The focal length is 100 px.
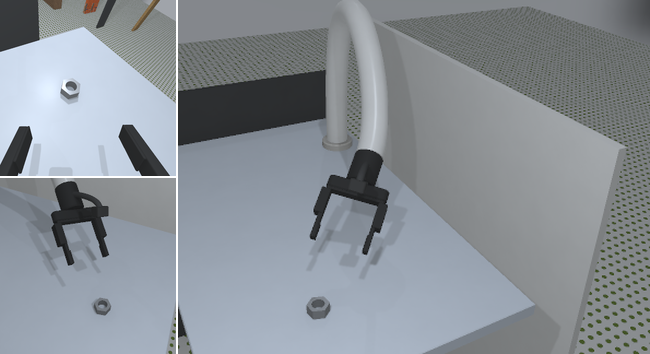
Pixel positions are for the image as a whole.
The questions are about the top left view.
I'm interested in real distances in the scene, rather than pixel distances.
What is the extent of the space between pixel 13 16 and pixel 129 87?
1.993ft

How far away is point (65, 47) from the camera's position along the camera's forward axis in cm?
30.5

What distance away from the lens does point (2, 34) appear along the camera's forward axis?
0.466m

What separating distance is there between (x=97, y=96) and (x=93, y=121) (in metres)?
0.063

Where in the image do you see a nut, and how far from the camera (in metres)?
(73, 85), 0.234 metres

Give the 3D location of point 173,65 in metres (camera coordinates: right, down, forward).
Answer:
(1.410, -0.385, 2.107)

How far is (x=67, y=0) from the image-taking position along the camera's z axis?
7.188 feet

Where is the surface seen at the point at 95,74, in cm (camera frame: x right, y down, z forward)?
(1.7, -3.7, 29.1)

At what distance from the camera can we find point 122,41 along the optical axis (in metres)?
1.991

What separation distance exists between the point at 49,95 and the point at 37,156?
4.34 inches

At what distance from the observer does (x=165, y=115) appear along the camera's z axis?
0.300 meters

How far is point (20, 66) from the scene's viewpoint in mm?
217

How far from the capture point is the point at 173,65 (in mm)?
2112

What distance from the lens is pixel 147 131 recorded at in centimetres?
25.4
